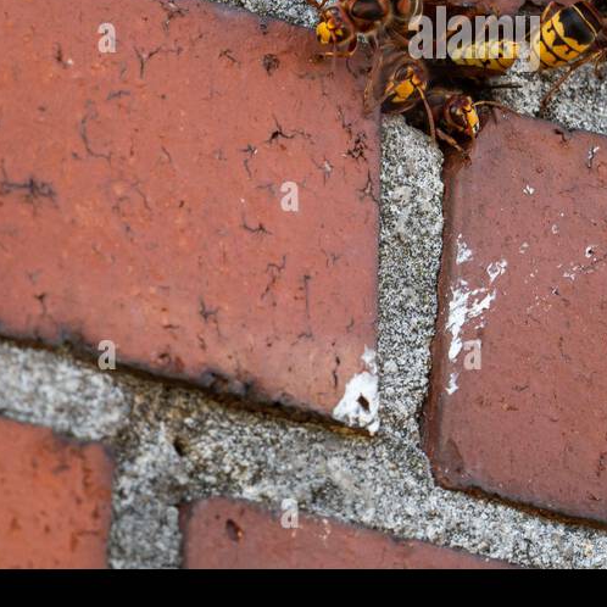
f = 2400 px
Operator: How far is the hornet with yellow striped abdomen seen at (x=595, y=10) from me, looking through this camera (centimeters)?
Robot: Around 43.3 centimeters.
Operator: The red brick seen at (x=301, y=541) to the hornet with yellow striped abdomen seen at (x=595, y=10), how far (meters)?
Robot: Around 0.108 meters.
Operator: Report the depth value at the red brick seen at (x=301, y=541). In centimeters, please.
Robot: Around 42.5 centimeters.
